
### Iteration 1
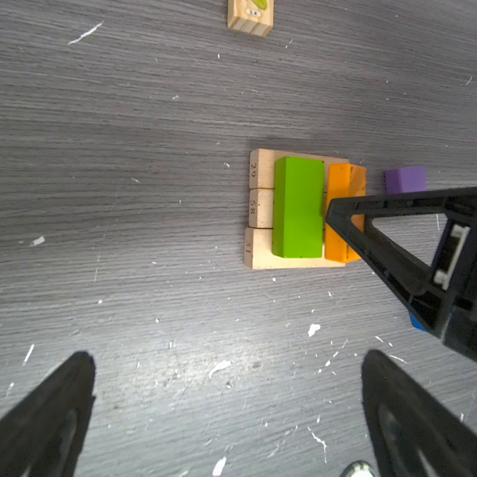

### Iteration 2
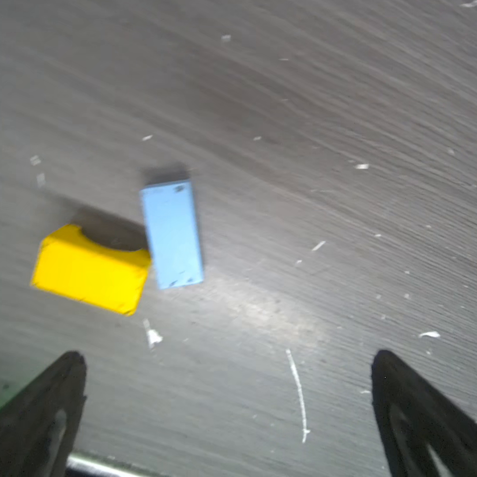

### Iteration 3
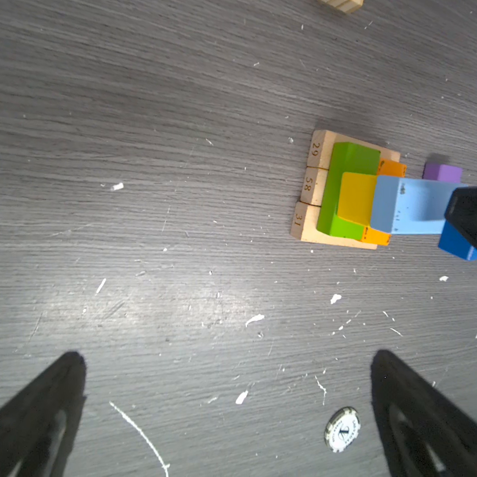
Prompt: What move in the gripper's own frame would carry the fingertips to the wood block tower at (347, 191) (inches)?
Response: Right by 3.2 inches; up by 0.3 inches; forward by 4.4 inches

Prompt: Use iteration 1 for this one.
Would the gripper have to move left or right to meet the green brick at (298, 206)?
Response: Right

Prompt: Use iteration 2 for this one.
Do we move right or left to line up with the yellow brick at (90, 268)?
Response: Left

